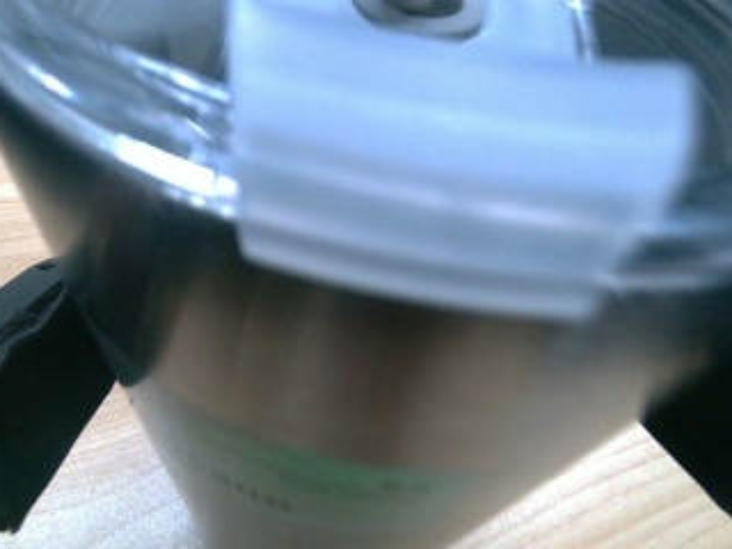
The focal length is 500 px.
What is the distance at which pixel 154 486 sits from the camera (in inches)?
6.28

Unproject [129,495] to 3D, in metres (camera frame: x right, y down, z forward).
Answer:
(-0.078, 0.073, 0.157)

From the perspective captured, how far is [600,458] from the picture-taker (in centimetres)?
19.2

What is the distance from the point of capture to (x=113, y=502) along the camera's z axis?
6.08 inches

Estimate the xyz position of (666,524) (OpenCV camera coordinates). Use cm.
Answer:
(10.3, 8.7, 18.0)

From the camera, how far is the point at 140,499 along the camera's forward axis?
0.16 m

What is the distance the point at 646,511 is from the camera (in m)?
0.18

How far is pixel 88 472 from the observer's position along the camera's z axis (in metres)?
0.16

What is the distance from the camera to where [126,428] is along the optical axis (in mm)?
169

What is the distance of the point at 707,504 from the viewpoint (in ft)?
0.61
